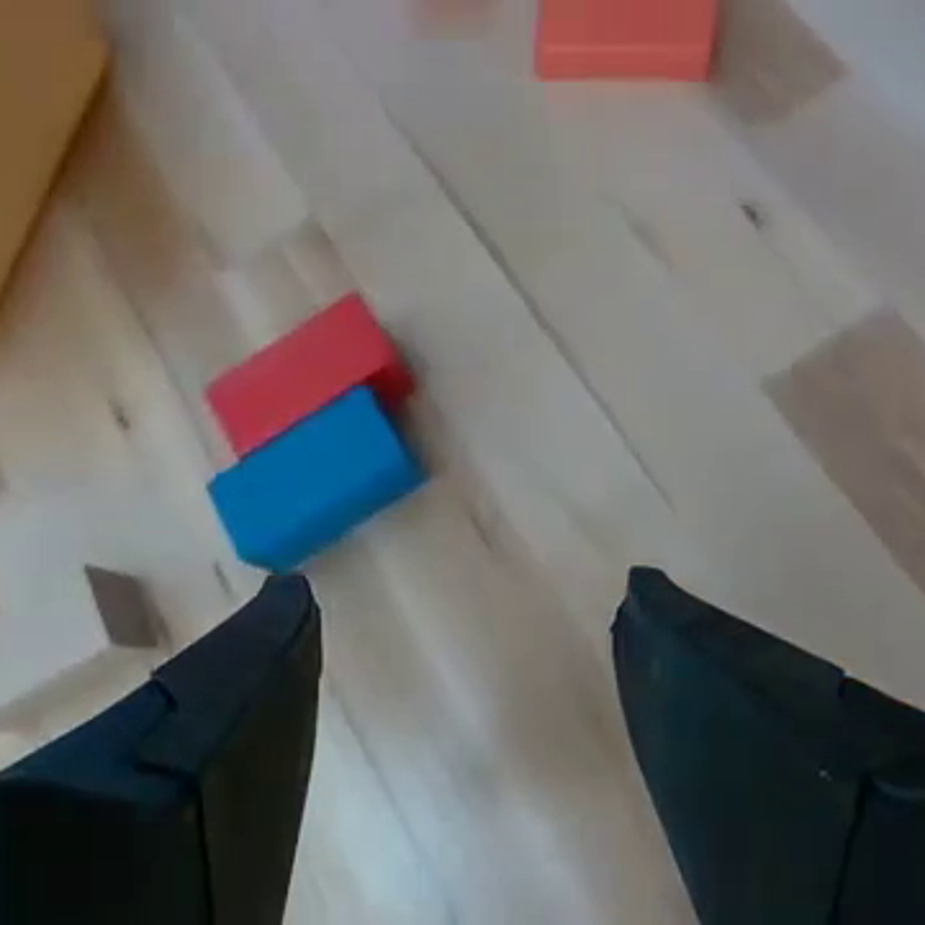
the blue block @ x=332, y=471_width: 3.6 centimeters
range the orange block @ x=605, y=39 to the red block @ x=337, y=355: 14.4 centimeters
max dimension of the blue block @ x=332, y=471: 5.9 centimeters
